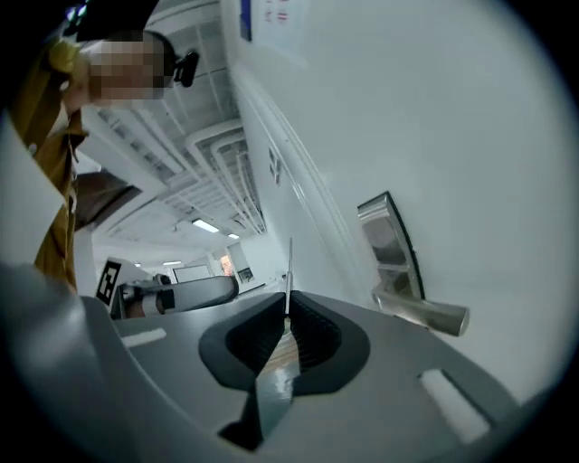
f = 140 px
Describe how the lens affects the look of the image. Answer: A wide fisheye lens bends straight lines and leaves the corners dark.
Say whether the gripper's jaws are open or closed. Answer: The jaws look closed, with their tips together around something thin.
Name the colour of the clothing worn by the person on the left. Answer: Mustard or brownish yellow
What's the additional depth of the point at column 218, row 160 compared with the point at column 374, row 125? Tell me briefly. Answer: Estimated 119.7 cm.
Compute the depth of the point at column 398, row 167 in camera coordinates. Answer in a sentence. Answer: That's 12.5 cm.
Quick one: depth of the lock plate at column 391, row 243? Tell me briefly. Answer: Depth: 17.4 cm.
